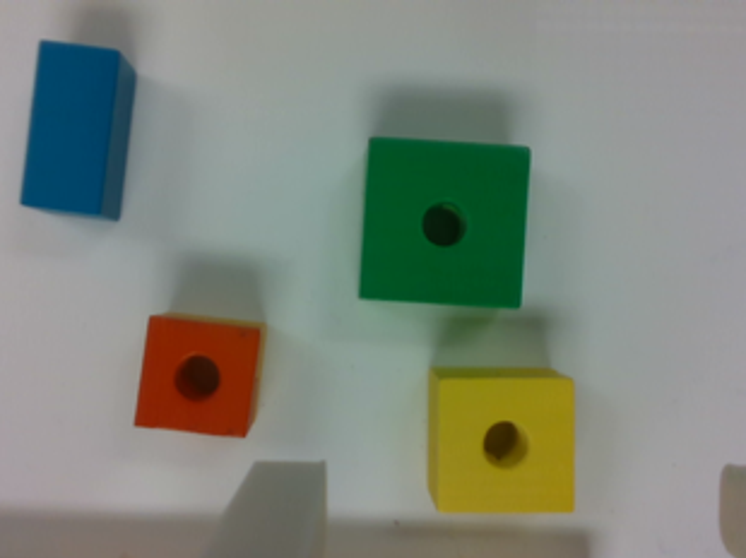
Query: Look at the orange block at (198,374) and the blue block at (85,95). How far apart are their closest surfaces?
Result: 4.0 centimetres.
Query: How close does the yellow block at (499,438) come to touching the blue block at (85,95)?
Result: 13.1 centimetres.
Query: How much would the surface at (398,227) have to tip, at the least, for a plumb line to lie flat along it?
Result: 89 deg.
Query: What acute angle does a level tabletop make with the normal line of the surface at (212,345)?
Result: 89 deg.
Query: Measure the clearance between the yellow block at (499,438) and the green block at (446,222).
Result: 2.5 centimetres.
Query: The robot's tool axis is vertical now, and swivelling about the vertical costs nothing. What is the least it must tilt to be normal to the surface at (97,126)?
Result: 1 deg.
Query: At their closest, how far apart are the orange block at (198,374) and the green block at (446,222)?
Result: 3.7 centimetres.
